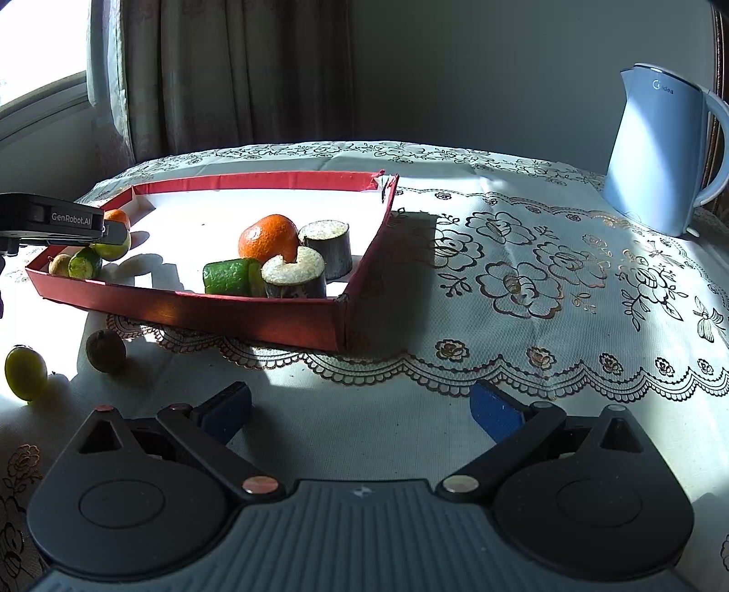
Point to a red-walled tray.
x=255, y=314
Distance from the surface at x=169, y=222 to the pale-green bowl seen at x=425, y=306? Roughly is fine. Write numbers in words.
not found
Between the surface at x=315, y=439 and the surface at x=223, y=342, which is at greater depth?
the surface at x=223, y=342
Locate a brown round fruit with one point.
x=106, y=350
